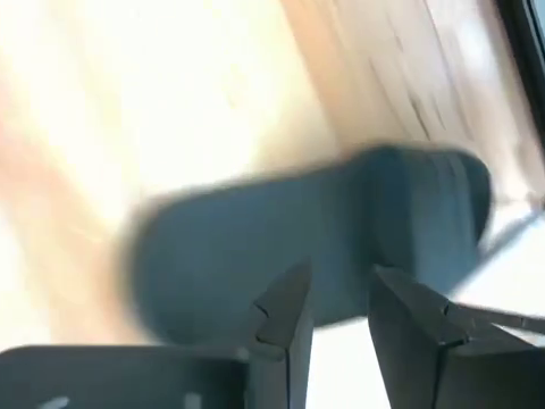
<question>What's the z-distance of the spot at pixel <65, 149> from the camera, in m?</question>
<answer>Approximately 0.175 m.</answer>
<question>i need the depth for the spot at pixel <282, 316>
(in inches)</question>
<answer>Approximately 2.7 in.</answer>
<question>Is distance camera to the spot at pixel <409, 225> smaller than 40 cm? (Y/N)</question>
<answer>Y.</answer>
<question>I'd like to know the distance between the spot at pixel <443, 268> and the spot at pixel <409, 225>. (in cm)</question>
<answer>Approximately 4.7 cm.</answer>
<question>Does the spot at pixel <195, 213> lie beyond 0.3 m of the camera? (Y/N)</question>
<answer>N.</answer>
